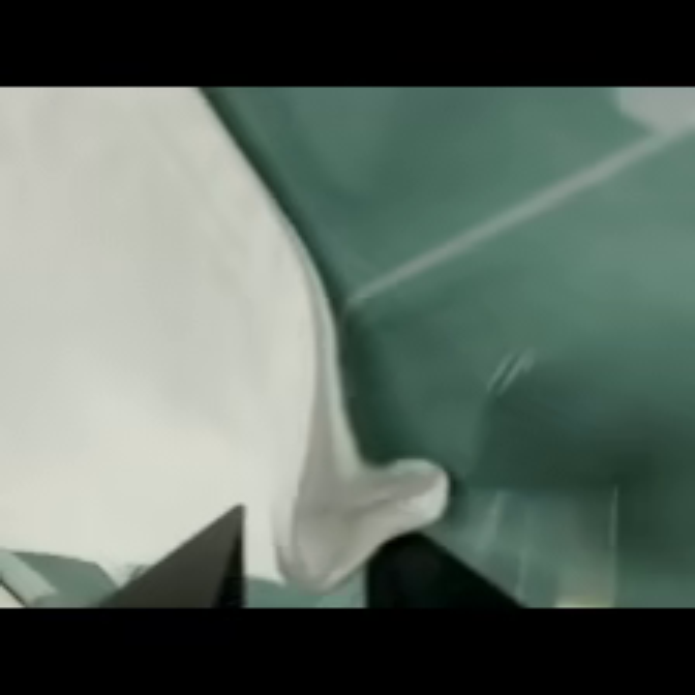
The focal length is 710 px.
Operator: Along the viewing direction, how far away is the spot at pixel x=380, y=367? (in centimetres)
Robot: Somewhere near 15.3 cm.
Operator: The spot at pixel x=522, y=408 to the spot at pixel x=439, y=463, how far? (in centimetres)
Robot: Best guess: 2.9 cm.
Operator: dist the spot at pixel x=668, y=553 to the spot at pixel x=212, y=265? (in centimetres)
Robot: ~11.4 cm
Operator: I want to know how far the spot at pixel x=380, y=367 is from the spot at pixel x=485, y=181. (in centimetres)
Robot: My estimate is 4.9 cm.
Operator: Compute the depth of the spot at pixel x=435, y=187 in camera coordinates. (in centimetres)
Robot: Approximately 12.1 cm.
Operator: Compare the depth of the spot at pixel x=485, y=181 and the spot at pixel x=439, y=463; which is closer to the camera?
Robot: The spot at pixel x=485, y=181 is in front.
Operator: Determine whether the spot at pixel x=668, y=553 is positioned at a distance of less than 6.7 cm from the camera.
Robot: no
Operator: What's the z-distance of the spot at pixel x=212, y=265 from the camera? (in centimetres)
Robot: Roughly 15.9 cm.
